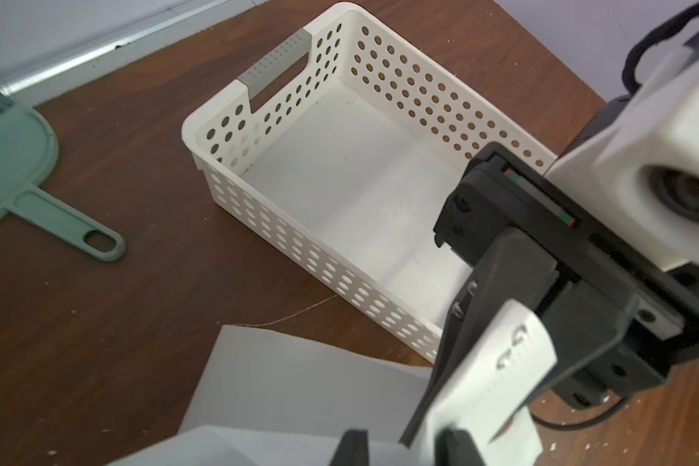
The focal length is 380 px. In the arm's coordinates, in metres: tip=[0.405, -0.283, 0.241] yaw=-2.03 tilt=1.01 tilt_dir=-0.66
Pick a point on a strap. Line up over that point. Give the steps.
Strap: pixel (503, 353)
Spot straight below the gripper: (315, 446)
Offset right in the image ≈ 0.019 m
Offset up in the image ≈ 0.017 m
Image right, in the arm's axes = (cos(yaw), sin(yaw)) = (cos(-2.03), sin(-2.03)) = (-0.443, -0.896)
Image up, in the arm's axes = (-sin(yaw), cos(yaw)) = (0.896, -0.443)
Move = offset right × image right + offset up × image up = 0.019 × (-0.443, -0.896) + 0.017 × (0.896, -0.443) = (0.007, -0.025) m
Target = tip + move = (0.405, -0.283) + (0.007, -0.025) = (0.412, -0.308) m
Length of the move = √(0.007² + (-0.025)²) = 0.026 m
Lined up already (within 0.02 m)? 0.026 ≥ 0.02, so no
